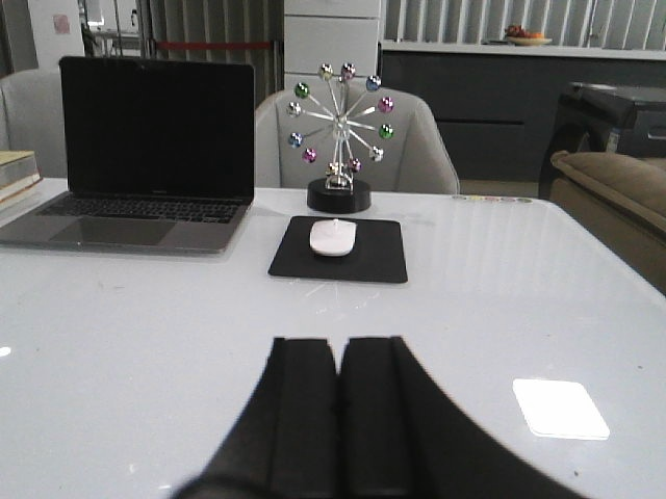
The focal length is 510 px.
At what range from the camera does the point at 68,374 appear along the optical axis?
0.42 metres

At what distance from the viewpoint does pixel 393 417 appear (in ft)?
0.30

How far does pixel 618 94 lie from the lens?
1.74m

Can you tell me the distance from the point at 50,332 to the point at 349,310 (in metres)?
0.28

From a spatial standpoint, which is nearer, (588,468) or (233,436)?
(233,436)

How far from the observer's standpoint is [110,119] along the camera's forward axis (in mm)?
800

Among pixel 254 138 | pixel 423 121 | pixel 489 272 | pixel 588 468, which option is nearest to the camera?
pixel 588 468

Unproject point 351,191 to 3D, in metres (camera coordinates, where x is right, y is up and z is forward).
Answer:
(0.034, 0.072, 0.803)

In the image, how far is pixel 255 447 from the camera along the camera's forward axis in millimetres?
80

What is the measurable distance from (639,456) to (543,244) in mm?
385

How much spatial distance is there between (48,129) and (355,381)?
1281 mm

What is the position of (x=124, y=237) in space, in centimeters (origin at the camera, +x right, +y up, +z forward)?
(-26.3, 0.0, 66.0)

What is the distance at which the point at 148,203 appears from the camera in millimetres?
783

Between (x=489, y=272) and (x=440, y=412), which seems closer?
(x=440, y=412)

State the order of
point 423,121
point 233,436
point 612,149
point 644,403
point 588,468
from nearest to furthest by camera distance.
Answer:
point 233,436 → point 588,468 → point 644,403 → point 423,121 → point 612,149

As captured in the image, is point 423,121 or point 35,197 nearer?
point 35,197

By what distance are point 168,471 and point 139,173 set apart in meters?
0.58

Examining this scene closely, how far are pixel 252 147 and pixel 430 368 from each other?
48.8 centimetres

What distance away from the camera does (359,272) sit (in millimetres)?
606

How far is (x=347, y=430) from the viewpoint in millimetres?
88

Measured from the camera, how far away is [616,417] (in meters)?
0.39

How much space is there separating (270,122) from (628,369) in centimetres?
75.7

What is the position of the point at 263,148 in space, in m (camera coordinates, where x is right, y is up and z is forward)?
(-0.128, 0.173, 0.991)
